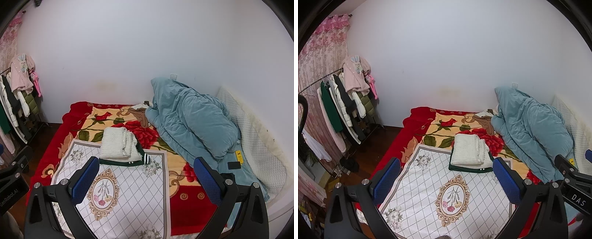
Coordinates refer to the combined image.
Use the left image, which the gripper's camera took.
Input: Tell me how far into the scene the bunched teal duvet near <191, 121> sits, measured from the camera.
Output: around 941 millimetres
Input: How broad is the folded white fluffy garment near <119, 145>?
Output: around 280 millimetres
Input: Estimate the camera's range to the folded dark green garment near <125, 163>.
Output: around 863 millimetres
Input: Need depth of the white floral mat near <125, 193> from the camera.
Output: around 689 millimetres
Input: How far from the camera would you say the folded white fluffy garment near <119, 145> is?
Output: around 818 millimetres
